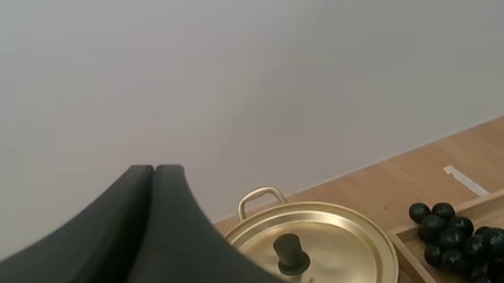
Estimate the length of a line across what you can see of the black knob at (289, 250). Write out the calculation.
Real size ~ 3.3 cm
Edges: (284, 234), (297, 273)
Size in the image = sqrt((297 - 284)**2 + (273 - 234)**2) = 41 px
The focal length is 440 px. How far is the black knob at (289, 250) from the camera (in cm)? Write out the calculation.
Depth = focal length * real size / size in the image = 440 * 3.3 / 41 = 35.4 cm
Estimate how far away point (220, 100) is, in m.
0.536
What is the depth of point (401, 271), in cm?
42.3
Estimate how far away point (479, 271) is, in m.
0.354
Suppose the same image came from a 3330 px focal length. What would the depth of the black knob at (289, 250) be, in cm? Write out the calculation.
Depth = focal length * real size / size in the image = 3330 * 3.3 / 41 = 268.0 cm
